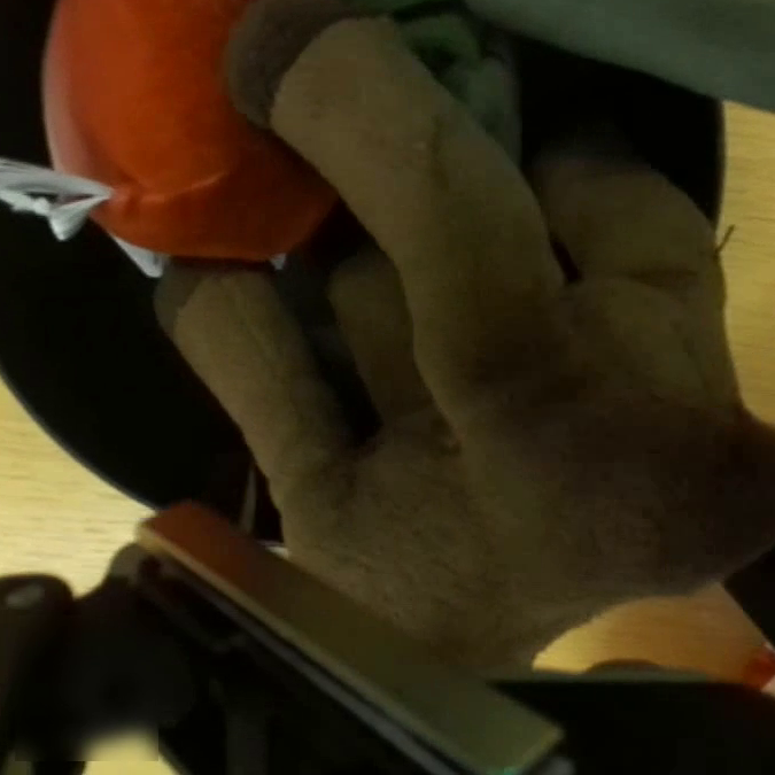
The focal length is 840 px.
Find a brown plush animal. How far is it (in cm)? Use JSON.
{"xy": [573, 480], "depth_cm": 13.3}
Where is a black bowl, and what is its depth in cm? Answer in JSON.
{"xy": [57, 296], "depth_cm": 22.5}
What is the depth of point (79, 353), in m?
0.23
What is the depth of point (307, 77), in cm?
14.4
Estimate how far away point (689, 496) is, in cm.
12.9
